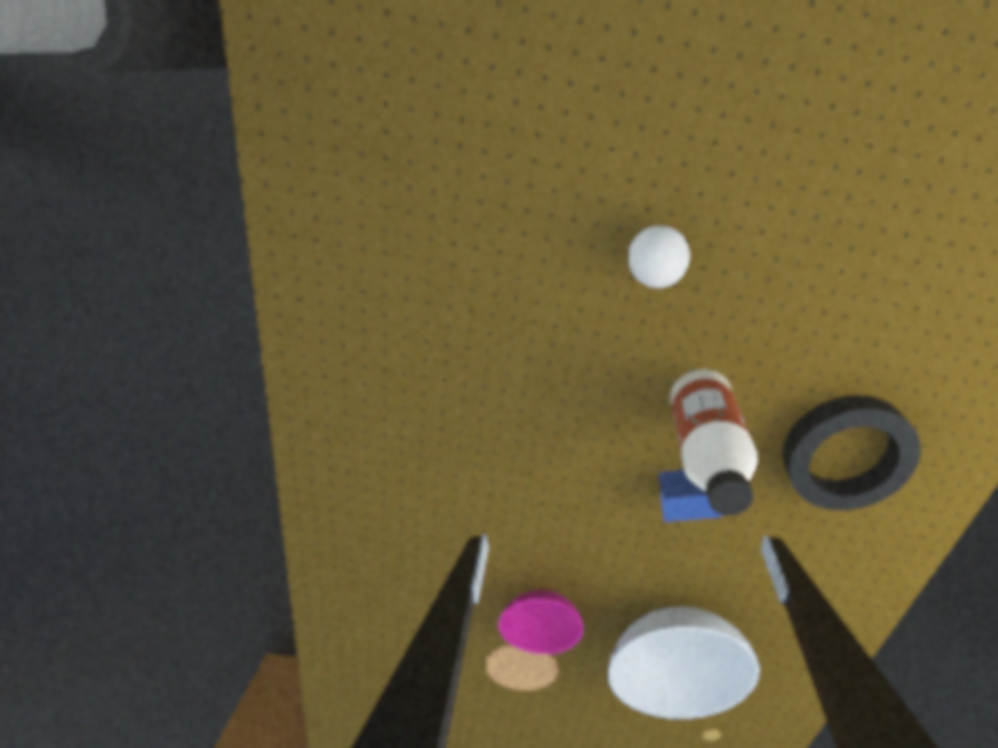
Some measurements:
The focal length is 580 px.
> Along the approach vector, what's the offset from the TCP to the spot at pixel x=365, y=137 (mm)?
341mm
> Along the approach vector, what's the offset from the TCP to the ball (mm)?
294mm
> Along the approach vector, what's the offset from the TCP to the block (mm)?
299mm
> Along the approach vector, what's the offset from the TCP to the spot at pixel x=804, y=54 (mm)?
333mm
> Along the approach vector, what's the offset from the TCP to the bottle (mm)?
237mm
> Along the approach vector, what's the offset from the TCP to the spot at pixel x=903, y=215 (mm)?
331mm
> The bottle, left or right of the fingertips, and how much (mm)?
83mm to the right
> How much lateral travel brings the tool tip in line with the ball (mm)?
44mm to the right
